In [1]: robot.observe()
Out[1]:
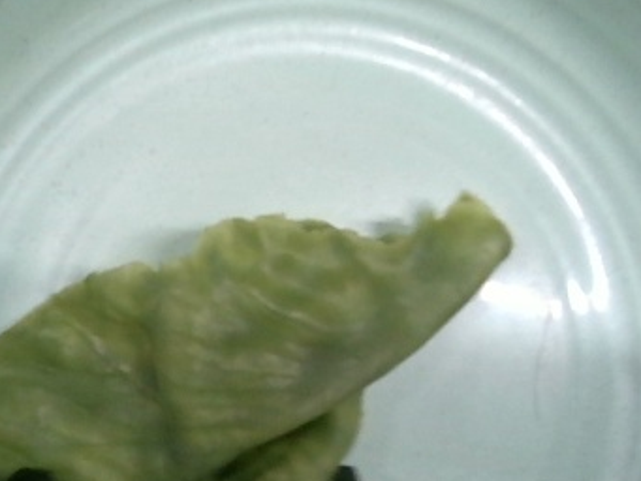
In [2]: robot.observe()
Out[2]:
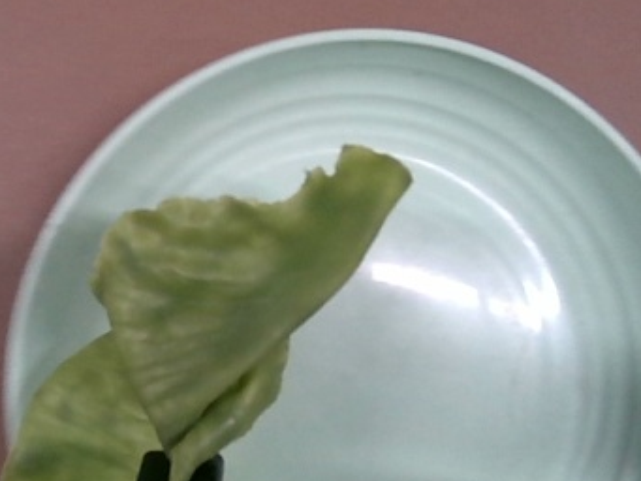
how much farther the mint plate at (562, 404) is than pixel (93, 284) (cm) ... 8.6
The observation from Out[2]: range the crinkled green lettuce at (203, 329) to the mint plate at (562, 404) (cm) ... 13.6
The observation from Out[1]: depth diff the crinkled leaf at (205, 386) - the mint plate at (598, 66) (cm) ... -3.9
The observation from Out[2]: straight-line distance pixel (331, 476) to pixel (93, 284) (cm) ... 10.6
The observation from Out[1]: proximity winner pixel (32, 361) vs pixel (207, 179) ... pixel (32, 361)
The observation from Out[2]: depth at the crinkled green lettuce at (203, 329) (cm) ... 14.5
